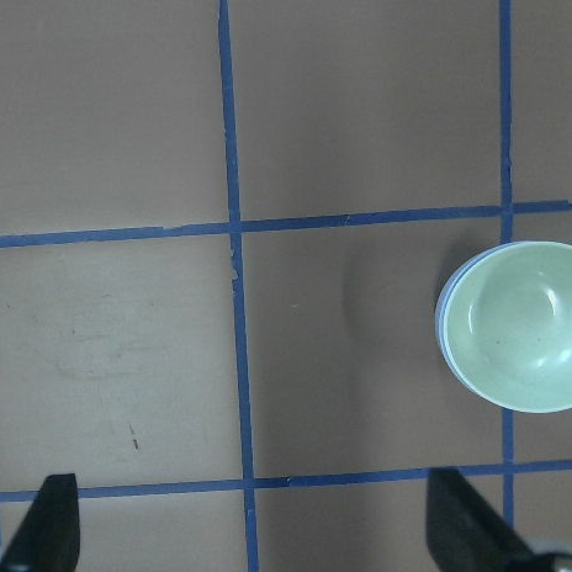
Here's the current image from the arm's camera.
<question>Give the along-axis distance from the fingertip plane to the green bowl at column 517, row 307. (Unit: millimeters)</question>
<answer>354 mm</answer>
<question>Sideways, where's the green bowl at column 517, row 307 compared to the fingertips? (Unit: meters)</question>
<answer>Right: 0.264 m</answer>
